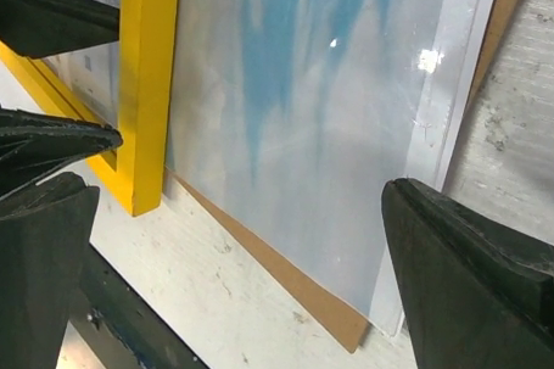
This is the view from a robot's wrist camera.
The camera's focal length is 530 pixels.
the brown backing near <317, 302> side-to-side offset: right by 35 mm
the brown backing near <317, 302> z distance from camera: 239 mm
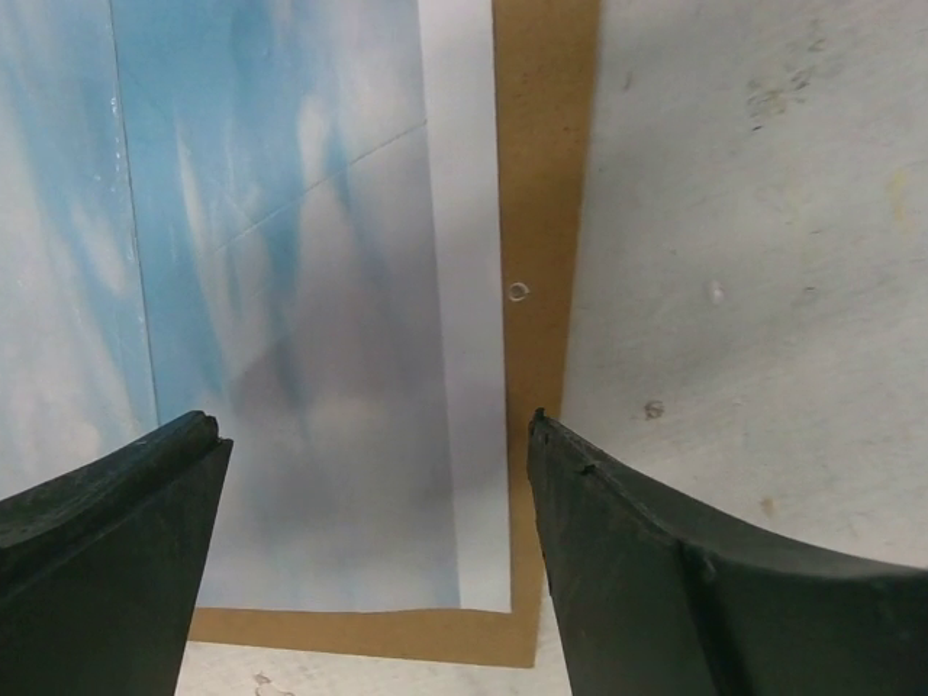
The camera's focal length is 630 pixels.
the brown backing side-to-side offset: right by 36 mm
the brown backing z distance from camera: 126 mm
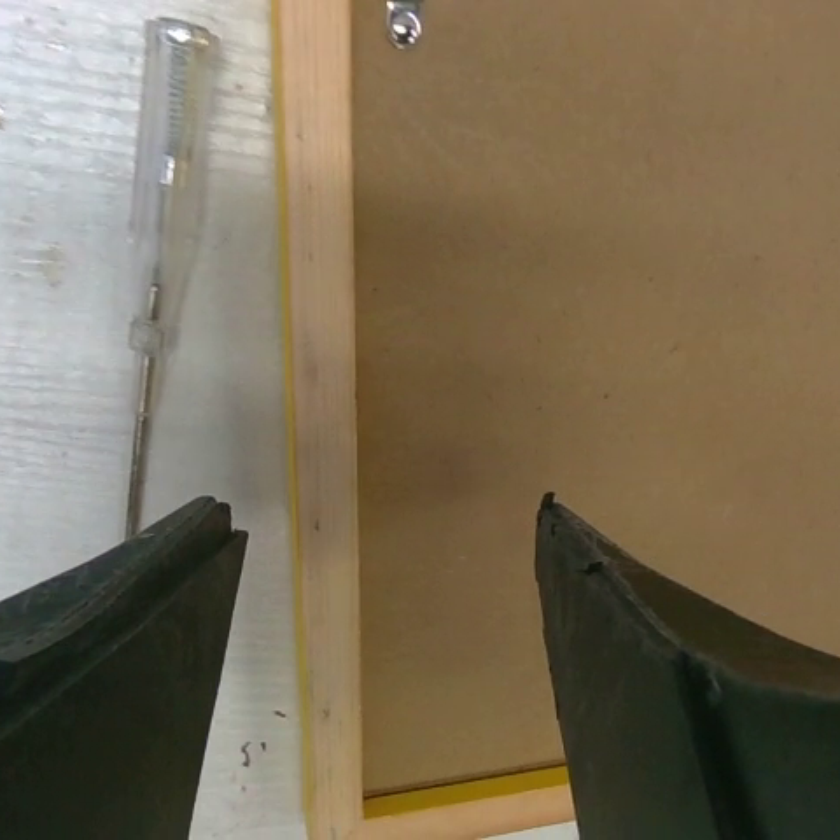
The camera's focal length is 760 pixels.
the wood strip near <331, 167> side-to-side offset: left by 13 mm
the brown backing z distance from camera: 203 mm
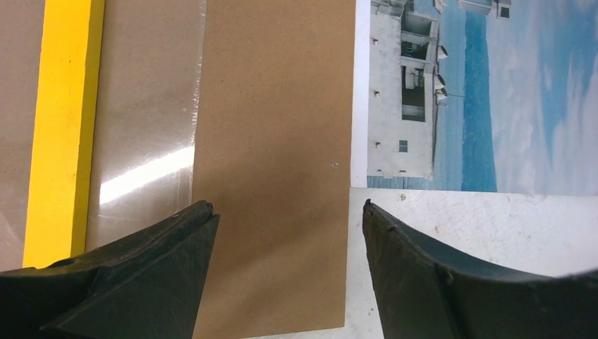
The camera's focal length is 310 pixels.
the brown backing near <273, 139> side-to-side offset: left by 12 mm
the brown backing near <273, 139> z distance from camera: 208 mm
